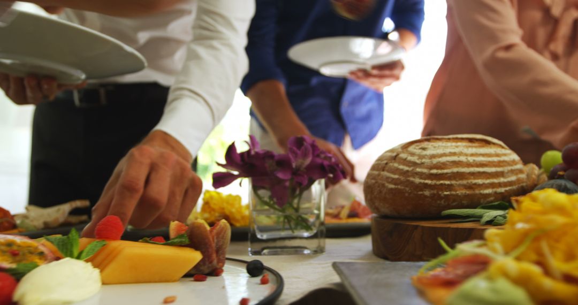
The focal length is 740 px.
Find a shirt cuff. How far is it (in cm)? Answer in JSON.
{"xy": [187, 122], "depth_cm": 112.8}
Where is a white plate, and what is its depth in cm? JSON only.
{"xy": [344, 53], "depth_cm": 142.3}
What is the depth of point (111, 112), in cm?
141.0
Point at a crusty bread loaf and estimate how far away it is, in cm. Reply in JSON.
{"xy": [445, 176], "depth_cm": 96.1}
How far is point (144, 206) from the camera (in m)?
0.97
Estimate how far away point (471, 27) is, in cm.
135.0
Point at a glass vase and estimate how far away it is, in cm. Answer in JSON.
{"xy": [287, 222], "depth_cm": 100.4}
